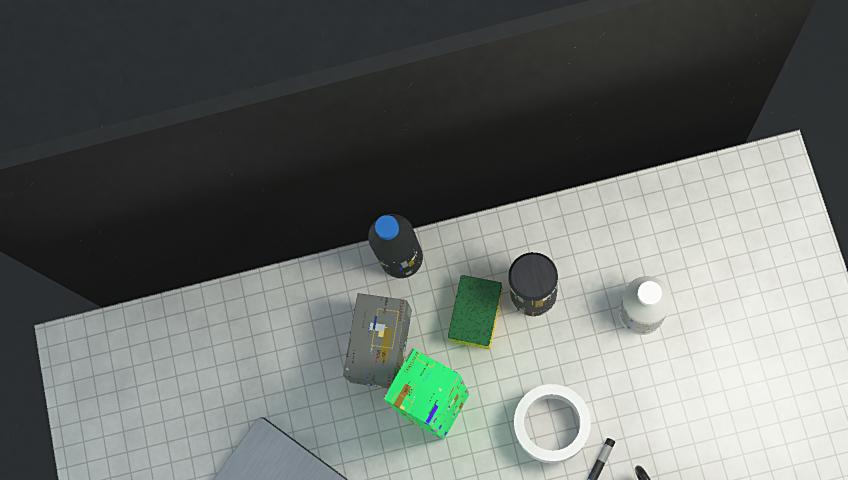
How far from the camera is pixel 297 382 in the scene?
1762 mm

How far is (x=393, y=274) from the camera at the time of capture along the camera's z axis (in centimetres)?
176.4

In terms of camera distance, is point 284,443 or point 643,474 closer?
point 643,474

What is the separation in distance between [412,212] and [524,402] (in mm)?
516

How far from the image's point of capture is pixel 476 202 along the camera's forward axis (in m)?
2.12

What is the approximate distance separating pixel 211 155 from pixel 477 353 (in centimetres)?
46.3

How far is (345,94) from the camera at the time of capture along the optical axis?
1.53m

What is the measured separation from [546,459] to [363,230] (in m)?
0.62

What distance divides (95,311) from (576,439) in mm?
723

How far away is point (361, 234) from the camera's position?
7.036 ft

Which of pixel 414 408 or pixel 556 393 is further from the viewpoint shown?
pixel 556 393

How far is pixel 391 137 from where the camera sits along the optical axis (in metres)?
1.72

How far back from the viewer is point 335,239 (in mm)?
2136

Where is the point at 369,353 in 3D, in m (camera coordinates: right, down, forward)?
(-0.074, 0.155, 1.686)

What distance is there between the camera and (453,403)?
1.62 metres

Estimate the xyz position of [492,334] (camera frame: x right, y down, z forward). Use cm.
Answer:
(9.6, 13.2, 172.8)
